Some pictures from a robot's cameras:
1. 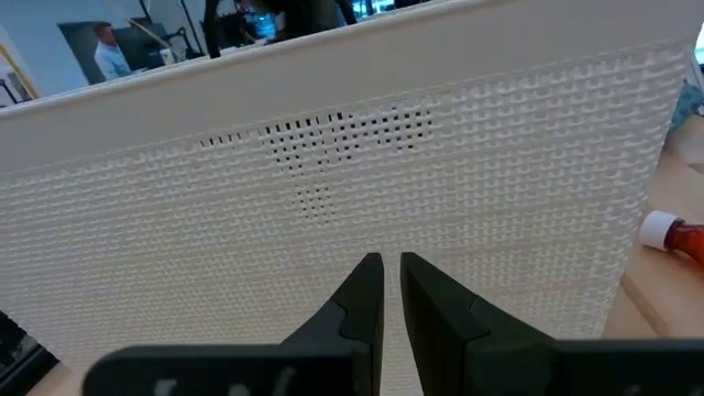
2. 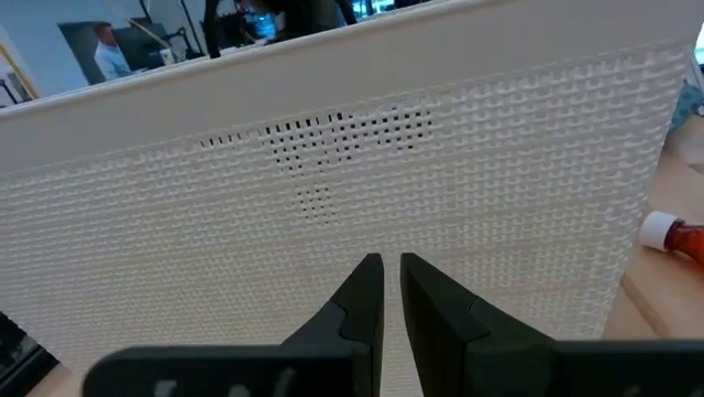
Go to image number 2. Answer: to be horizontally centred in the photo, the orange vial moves left.
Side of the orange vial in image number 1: right.
